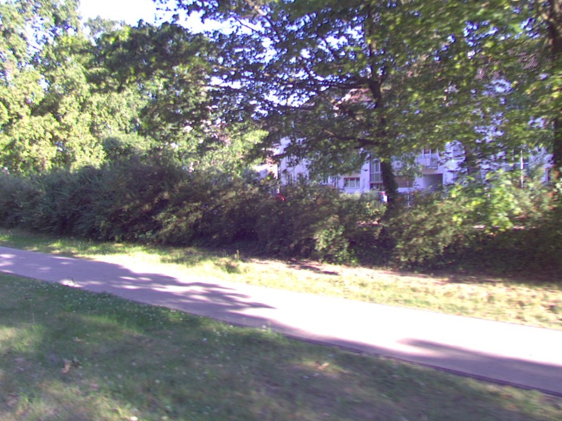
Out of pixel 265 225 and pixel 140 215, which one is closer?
pixel 265 225

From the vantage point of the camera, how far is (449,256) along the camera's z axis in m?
8.40

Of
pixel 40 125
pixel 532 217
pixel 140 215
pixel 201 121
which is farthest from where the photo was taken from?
pixel 40 125

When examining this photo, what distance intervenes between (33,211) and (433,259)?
1442 cm

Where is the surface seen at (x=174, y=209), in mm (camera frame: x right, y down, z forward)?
(-2608, -21, 12670)

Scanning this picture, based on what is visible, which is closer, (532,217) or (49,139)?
(532,217)

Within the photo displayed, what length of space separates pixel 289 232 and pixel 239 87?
3571 millimetres

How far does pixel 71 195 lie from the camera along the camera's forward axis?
15.6 m

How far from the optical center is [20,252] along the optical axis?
11421mm

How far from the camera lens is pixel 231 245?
11138 millimetres

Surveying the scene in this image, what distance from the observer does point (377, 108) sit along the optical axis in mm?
10532

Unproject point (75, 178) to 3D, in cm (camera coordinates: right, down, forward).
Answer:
(-624, -96, 1566)

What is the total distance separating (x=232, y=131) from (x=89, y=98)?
1997cm

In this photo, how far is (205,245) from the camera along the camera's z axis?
445 inches

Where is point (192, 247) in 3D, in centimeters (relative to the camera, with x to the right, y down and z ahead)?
(-192, 78, 1124)

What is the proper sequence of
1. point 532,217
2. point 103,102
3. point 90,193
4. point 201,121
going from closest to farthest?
point 532,217 → point 201,121 → point 90,193 → point 103,102

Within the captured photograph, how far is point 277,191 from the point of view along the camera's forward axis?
1100cm

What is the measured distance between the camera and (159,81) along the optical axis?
12.7 meters

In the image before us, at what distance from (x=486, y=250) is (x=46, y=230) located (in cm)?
1408

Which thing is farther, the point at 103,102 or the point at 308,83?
the point at 103,102

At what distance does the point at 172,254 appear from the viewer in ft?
35.1

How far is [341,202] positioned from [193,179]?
16.0 feet

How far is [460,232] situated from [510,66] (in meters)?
6.06
